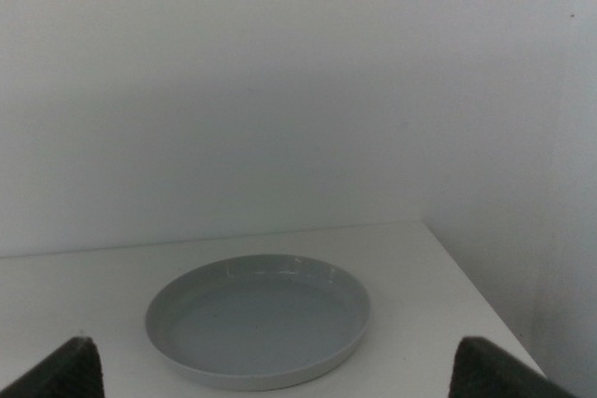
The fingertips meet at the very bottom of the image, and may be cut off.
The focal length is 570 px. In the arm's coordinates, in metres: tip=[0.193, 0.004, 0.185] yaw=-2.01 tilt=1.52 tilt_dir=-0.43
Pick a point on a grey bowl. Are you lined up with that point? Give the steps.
Grey bowl: pixel (255, 322)
Going straight down, the gripper lands: below the picture
Offset right in the picture ≈ -0.010 m
Offset up in the picture ≈ 0.318 m
Picture right, in the arm's axes = (cos(yaw), sin(yaw)) = (cos(-2.01), sin(-2.01)) = (-0.425, -0.905)
Picture up, in the arm's axes = (-sin(yaw), cos(yaw)) = (0.905, -0.425)
Move = offset right * picture right + offset up * picture up = -0.010 * (-0.425, -0.905) + 0.318 * (0.905, -0.425) = (0.292, -0.126) m
Goal = tip + move = (0.193, 0.004) + (0.292, -0.126) = (0.485, -0.122) m
Distance to move = sqrt(0.292^2 + (-0.126)^2) = 0.318 m
Lined up (within 0.02 m)? 0.318 >= 0.02, so no
